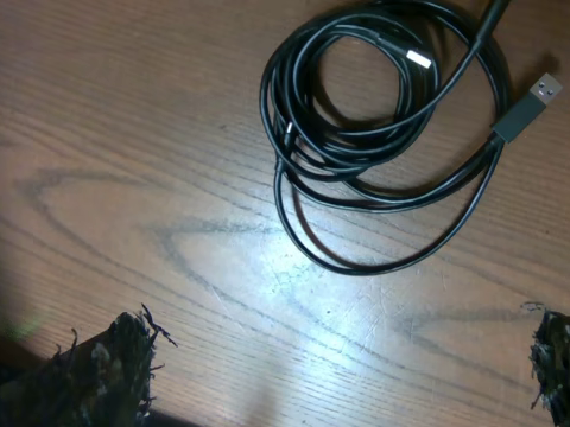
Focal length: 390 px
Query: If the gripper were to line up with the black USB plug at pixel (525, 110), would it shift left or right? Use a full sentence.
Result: From the hand's current position, the black USB plug at pixel (525, 110) is to the right.
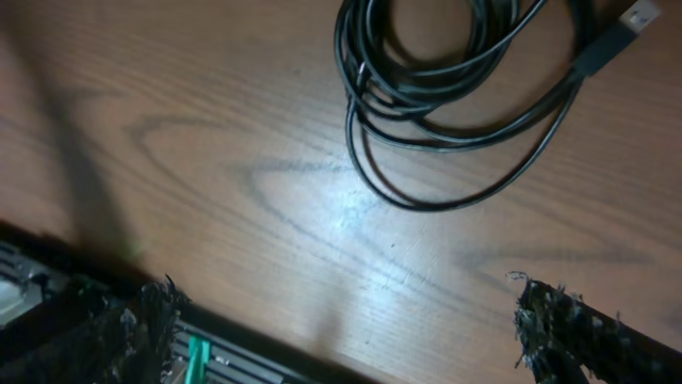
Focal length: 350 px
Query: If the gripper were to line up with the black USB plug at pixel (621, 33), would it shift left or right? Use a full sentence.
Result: From the hand's current position, the black USB plug at pixel (621, 33) is to the right.
